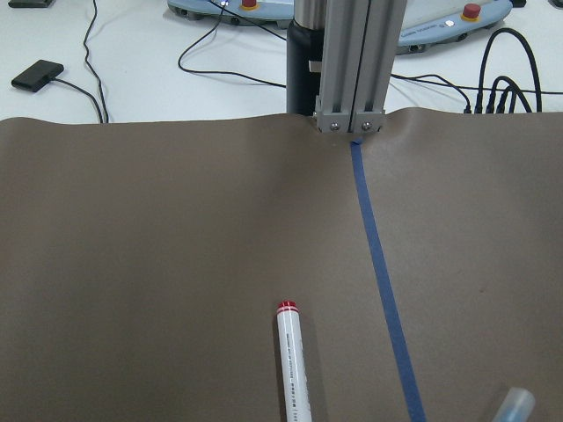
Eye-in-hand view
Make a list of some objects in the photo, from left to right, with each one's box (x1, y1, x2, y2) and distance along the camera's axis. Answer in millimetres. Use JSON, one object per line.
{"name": "white marker", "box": [277, 301, 311, 422], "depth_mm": 262}
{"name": "black cylinder", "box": [287, 21, 324, 116], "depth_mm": 407}
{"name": "blue tape strip", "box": [351, 139, 427, 422], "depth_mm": 262}

